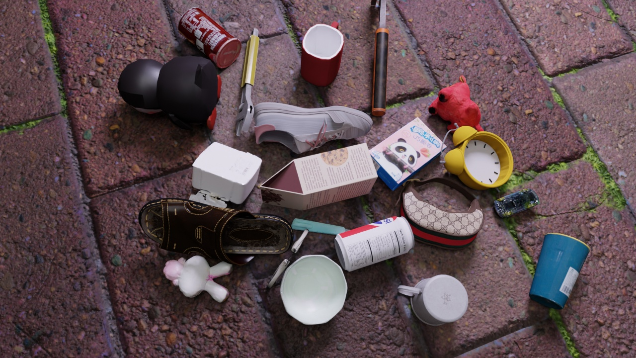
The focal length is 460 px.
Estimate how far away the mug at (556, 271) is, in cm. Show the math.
Edges: (570, 236), (540, 303)
True span across the line of sight: about 13.5 cm
Span in the image = sqrt((570 - 540)^2 + (303 - 236)^2) = 73 px
Depth = focal length * true span / span in the image = 460 * 13.5 / 73 = 85.1 cm
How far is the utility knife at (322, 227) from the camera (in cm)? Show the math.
Edges: (292, 222), (344, 231)
True span across the line of sight: about 10.2 cm
Span in the image = sqrt((344 - 292)^2 + (231 - 222)^2) = 53 px
Depth = focal length * true span / span in the image = 460 * 10.2 / 53 = 88.5 cm
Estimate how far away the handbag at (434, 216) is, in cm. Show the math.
Edges: (399, 212), (483, 212)
True span across the line of sight: about 16.0 cm
Span in the image = 483 - 399 = 84 px
Depth = focal length * true span / span in the image = 460 * 16.0 / 84 = 87.6 cm
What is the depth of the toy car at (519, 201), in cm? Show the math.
Edges: (495, 211), (537, 195)
True span across the line of sight: about 8.8 cm
Span in the image = sqrt((537 - 495)^2 + (211 - 195)^2) = 45 px
Depth = focal length * true span / span in the image = 460 * 8.8 / 45 = 90.0 cm
